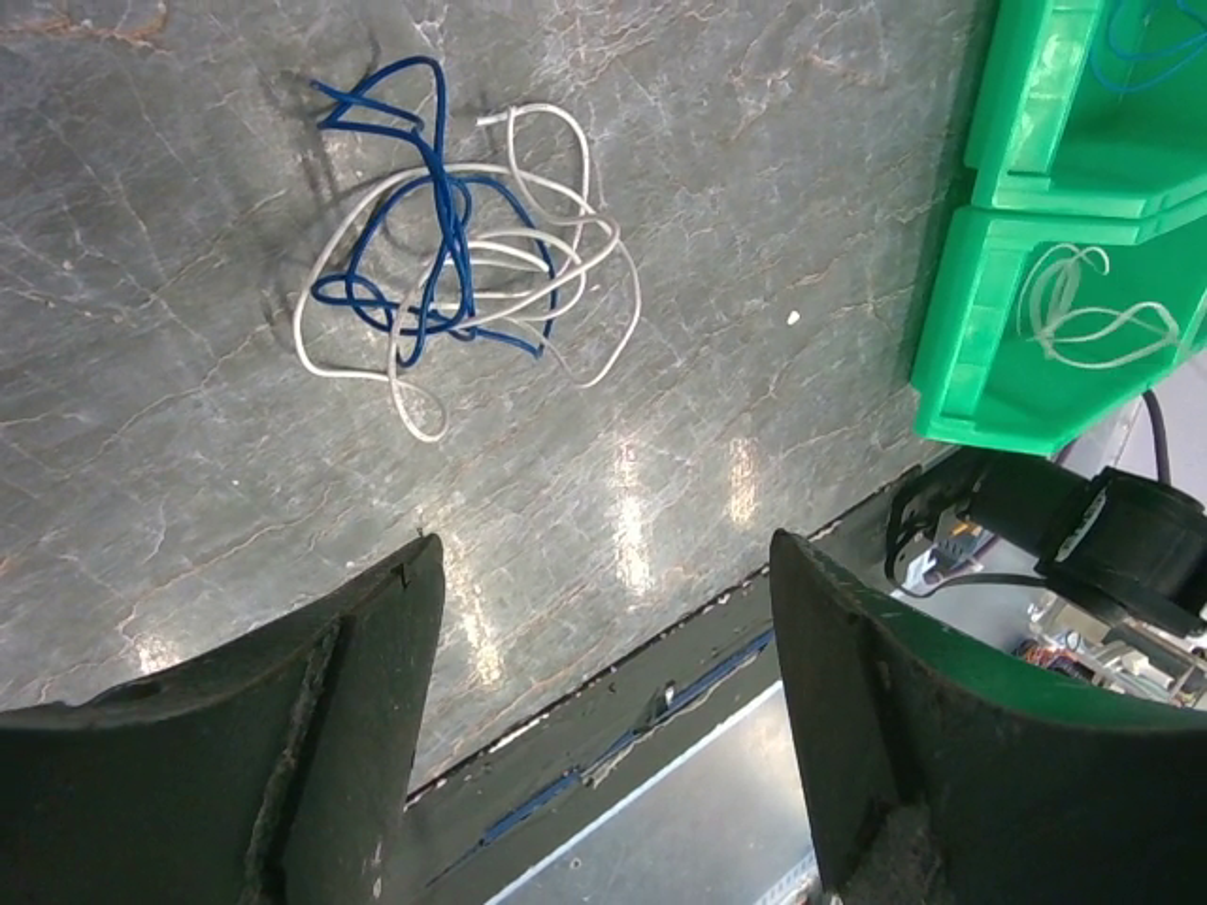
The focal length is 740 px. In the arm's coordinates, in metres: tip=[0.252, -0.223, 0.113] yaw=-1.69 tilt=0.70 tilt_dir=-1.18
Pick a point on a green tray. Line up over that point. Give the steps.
Green tray: pixel (1041, 146)
Where the gripper would land: (401, 376)
Offset right in the image ≈ 0.268 m
Offset up in the image ≈ 0.045 m
Image right, in the arm's axes = (cos(yaw), sin(yaw)) = (cos(-1.69), sin(-1.69)) = (-0.119, -0.993)
Image up, in the arm's axes = (-sin(yaw), cos(yaw)) = (0.993, -0.119)
Move = offset right × image right + offset up × image up = 0.268 × (-0.119, -0.993) + 0.045 × (0.993, -0.119) = (0.013, -0.271) m
Target = tip + move = (0.252, -0.223) + (0.013, -0.271) = (0.265, -0.494) m
Length of the move = √(0.013² + (-0.271)²) = 0.271 m
Lined up to begin with (within 0.02 m)? 0.271 ≥ 0.02, so no
